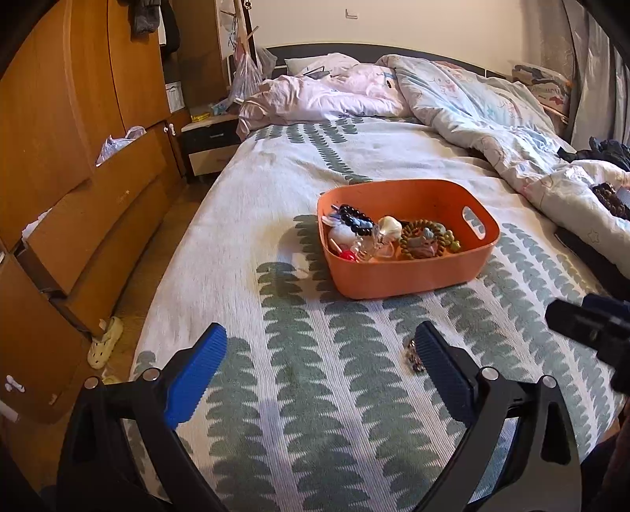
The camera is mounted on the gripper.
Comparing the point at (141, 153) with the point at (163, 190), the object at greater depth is the point at (163, 190).
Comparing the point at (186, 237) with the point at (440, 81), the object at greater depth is the point at (440, 81).
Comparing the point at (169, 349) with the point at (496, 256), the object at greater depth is the point at (496, 256).
